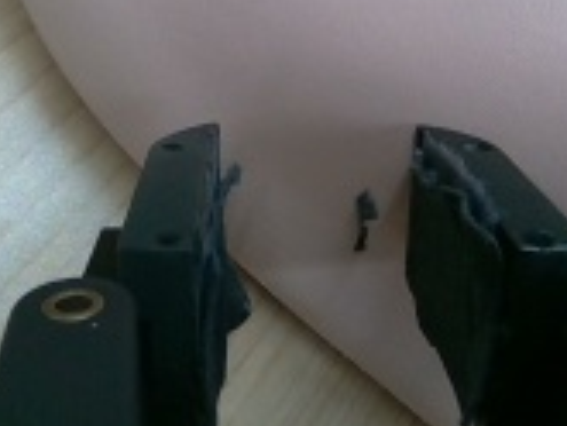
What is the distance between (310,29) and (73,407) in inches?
2.73

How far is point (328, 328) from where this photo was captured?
13.8 centimetres

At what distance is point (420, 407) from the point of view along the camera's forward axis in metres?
0.142

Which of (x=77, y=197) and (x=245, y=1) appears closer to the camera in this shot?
(x=245, y=1)

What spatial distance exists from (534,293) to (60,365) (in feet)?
0.157

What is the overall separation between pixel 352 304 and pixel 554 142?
43mm

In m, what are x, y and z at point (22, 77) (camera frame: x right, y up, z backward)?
(-0.051, 0.026, -0.141)

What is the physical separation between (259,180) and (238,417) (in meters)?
0.045

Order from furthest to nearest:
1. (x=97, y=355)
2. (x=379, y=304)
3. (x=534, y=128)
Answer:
(x=379, y=304)
(x=534, y=128)
(x=97, y=355)

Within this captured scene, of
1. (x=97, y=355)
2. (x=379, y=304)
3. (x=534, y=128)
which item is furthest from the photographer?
(x=379, y=304)

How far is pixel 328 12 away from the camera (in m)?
0.110

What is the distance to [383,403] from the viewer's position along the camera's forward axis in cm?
14.7

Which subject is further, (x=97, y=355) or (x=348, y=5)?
(x=348, y=5)

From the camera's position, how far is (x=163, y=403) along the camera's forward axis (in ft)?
0.260

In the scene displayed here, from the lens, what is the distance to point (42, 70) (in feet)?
0.466

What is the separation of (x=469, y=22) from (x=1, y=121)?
86mm

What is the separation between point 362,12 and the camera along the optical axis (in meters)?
0.108

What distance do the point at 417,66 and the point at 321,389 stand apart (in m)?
0.068

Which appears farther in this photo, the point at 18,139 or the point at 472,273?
the point at 18,139

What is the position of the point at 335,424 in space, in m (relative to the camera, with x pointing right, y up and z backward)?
(0.009, -0.040, -0.143)

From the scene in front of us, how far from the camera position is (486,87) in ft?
0.332

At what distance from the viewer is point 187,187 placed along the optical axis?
0.089 metres

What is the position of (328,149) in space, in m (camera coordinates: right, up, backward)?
(0.007, 0.010, -0.115)
